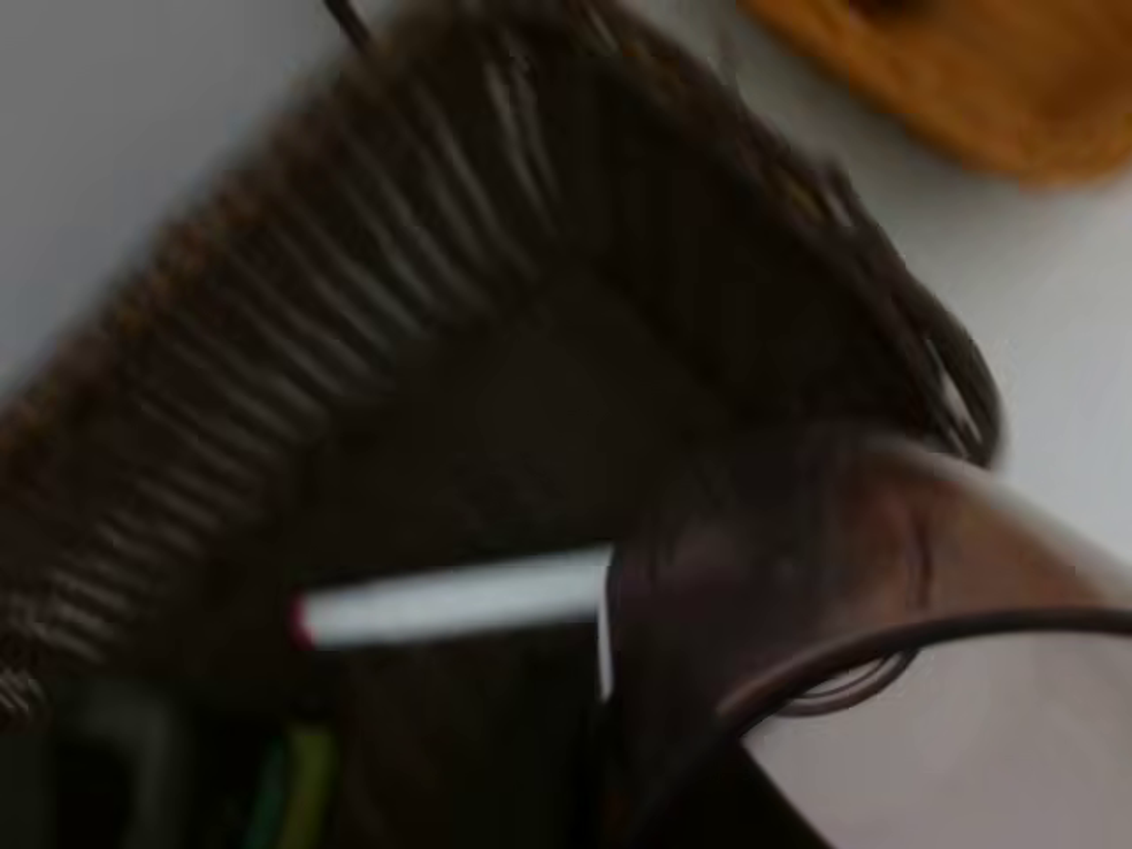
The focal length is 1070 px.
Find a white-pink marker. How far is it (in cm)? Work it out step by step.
Pixel: (453, 596)
Opposite edges: (451, 571), (461, 635)
Apparent size = sqrt((461 - 451)^2 + (635 - 571)^2) = 65 px
Real size ≈ 2.1 cm
Depth = focal length * real size / apparent size = 1070 * 2.1 / 65 = 34.6 cm
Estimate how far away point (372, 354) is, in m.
0.361
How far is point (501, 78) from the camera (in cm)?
32.3
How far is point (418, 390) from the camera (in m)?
0.363
